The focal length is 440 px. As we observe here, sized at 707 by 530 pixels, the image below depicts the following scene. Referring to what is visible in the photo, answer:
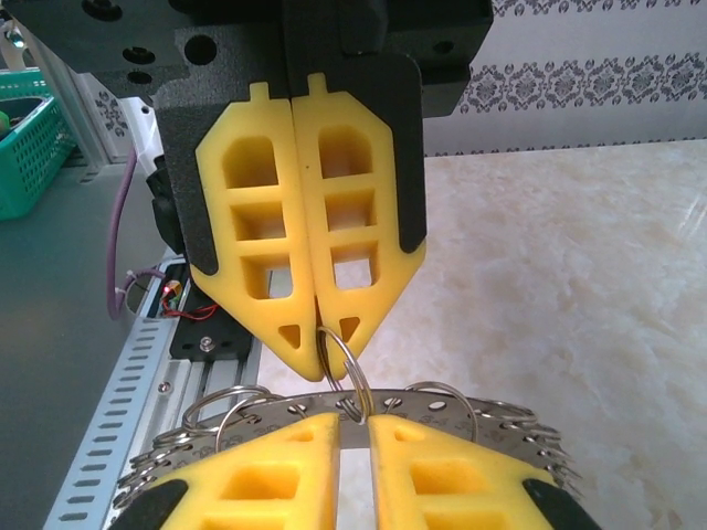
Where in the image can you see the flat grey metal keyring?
[436,409]

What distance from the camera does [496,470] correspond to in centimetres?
6.6

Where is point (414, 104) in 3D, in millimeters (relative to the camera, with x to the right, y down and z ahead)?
(12, -33, 86)

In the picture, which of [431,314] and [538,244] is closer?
[431,314]

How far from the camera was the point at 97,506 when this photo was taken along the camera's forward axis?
0.295 metres

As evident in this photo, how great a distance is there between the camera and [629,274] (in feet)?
1.437

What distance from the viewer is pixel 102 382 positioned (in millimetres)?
370

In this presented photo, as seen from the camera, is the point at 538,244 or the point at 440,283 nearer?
the point at 440,283

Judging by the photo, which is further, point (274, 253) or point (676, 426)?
point (676, 426)

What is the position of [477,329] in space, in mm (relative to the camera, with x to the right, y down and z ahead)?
(113, 54, 395)

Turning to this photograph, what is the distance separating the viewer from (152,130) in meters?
0.332

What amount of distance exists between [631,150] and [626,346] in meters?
0.392

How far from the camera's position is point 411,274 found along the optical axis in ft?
0.313

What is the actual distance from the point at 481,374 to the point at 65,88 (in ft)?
2.170

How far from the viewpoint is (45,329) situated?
419 millimetres

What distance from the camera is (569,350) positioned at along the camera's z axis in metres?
0.372

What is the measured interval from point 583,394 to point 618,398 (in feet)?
0.083

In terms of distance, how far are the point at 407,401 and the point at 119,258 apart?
19.14 inches
